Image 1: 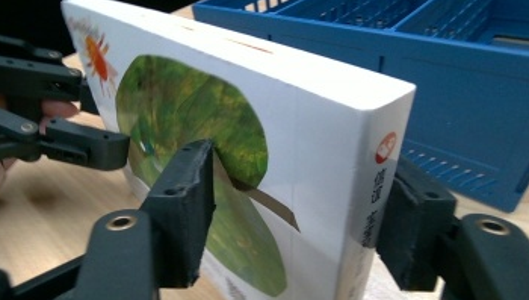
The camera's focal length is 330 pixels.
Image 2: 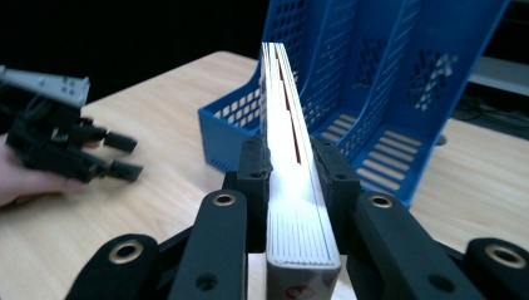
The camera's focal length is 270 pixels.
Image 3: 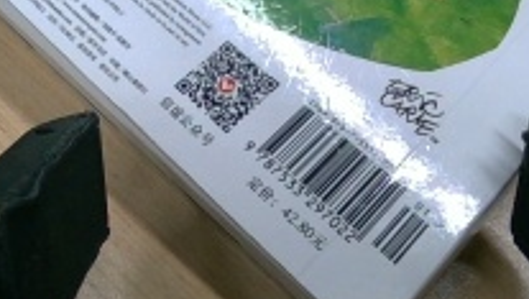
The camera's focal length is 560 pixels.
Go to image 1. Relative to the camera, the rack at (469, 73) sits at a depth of 0.16 m.
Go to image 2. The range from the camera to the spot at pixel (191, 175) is 0.37 m.
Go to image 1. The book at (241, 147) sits 0.09 m from the camera.
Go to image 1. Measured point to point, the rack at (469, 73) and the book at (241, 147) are 0.13 m apart.
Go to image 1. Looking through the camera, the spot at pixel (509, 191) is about 0.18 m away.
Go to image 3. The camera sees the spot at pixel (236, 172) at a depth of 0.10 m.
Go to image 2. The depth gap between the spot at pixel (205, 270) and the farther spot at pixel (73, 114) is 0.25 m.
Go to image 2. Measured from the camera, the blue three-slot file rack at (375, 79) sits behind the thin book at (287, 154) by 0.21 m.
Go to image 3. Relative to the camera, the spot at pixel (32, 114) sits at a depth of 0.13 m.
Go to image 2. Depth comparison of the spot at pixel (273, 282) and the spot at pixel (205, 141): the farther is the spot at pixel (205, 141).
